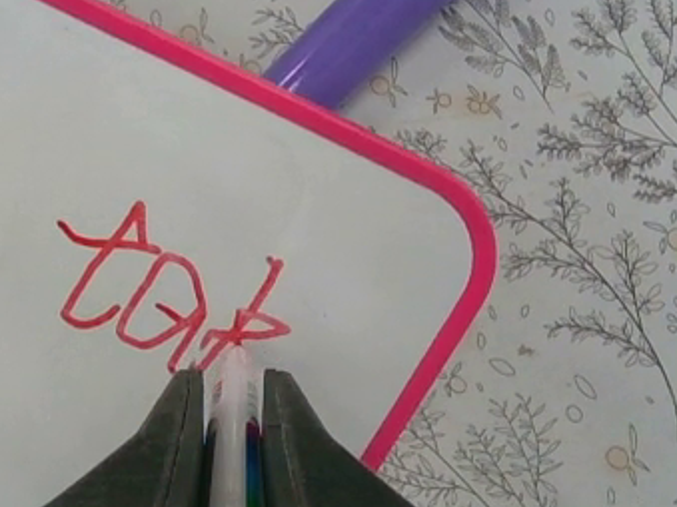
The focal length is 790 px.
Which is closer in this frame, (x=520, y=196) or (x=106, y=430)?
(x=106, y=430)

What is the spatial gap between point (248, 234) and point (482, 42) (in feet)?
0.625

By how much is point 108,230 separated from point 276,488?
123 mm

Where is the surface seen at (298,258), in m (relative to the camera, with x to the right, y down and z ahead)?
(-0.010, 0.001, 0.197)

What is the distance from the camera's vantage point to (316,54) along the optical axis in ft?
1.028

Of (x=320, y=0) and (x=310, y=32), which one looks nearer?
(x=310, y=32)

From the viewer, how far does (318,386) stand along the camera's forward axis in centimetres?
20.3

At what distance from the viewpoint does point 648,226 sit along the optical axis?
12.90 inches

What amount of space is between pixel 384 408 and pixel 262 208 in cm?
6.0

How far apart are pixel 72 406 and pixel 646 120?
254 mm

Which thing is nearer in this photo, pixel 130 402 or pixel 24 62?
pixel 24 62

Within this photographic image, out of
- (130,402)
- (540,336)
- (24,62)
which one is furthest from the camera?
(540,336)

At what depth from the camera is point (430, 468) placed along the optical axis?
12.11 inches

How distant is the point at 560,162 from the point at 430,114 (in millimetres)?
56

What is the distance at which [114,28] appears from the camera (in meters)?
0.186

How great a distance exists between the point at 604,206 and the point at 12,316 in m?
0.234

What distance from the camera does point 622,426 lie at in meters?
0.311

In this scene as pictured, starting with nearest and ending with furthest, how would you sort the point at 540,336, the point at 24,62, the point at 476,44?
the point at 24,62 < the point at 540,336 < the point at 476,44

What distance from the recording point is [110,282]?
20.0 cm

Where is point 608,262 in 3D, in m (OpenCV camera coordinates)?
(0.106, 0.004, 0.325)

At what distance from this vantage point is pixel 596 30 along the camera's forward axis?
0.346 meters

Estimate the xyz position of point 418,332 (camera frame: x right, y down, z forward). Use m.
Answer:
(0.019, 0.020, 0.199)

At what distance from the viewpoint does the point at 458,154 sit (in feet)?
1.100
